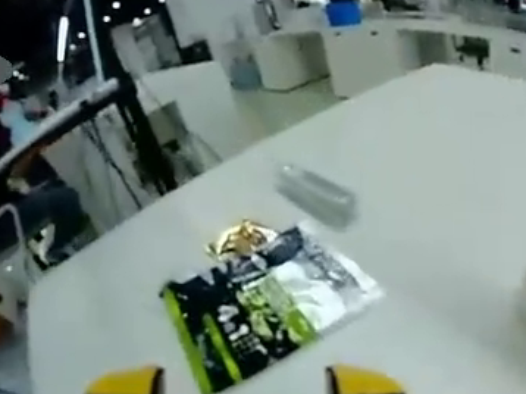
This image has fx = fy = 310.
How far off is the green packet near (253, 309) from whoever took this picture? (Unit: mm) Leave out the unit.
246
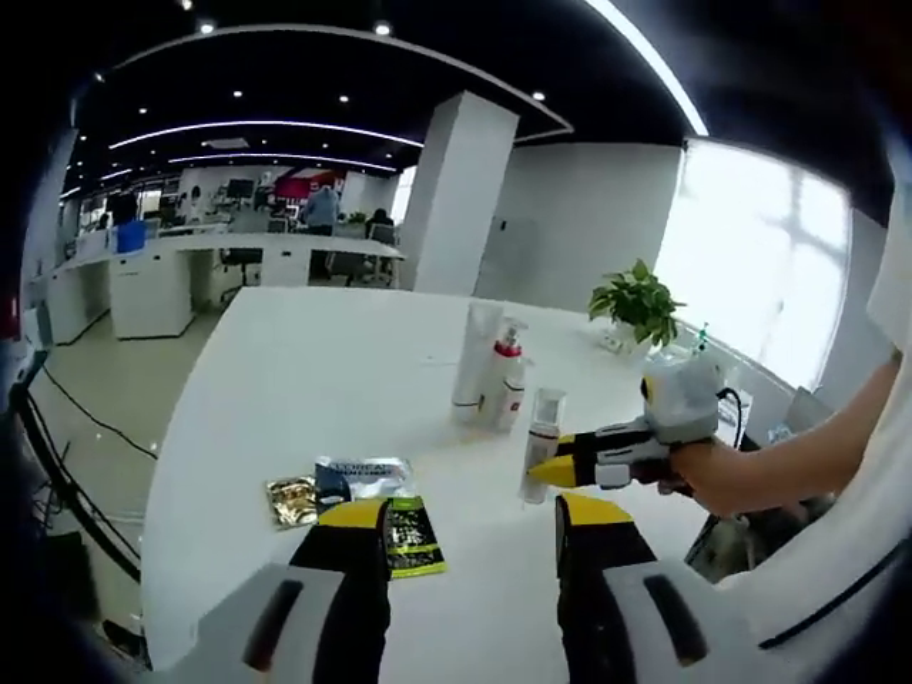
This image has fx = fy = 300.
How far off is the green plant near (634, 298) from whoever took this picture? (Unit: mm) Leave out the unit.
970
